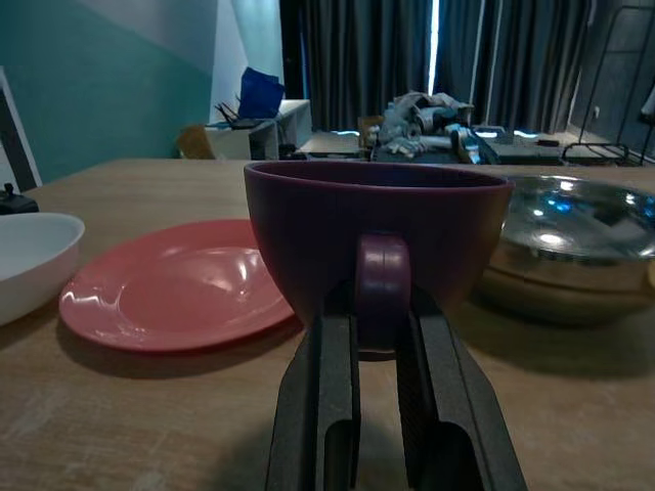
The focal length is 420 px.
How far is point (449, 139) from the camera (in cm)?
169.3
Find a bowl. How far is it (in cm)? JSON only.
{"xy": [580, 263], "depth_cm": 22.8}
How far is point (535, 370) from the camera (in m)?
0.228
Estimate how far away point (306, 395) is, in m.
0.069
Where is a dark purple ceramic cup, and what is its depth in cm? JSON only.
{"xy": [314, 210], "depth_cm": 11.0}
